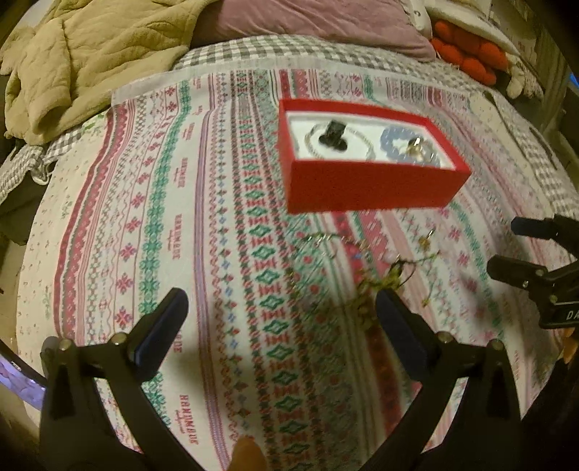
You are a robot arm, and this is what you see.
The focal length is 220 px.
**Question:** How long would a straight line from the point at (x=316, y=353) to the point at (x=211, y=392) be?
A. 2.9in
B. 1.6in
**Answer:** A

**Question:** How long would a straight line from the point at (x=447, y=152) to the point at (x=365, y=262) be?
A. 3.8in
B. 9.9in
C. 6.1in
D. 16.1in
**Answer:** C

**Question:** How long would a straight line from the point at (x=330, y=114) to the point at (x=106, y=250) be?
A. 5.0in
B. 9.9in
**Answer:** B

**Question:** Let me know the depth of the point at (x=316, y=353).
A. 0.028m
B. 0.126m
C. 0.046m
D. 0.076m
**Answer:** B

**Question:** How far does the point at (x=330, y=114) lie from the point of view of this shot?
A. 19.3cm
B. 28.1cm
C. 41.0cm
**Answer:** A

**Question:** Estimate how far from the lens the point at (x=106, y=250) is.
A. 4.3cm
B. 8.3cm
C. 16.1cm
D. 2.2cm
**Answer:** C

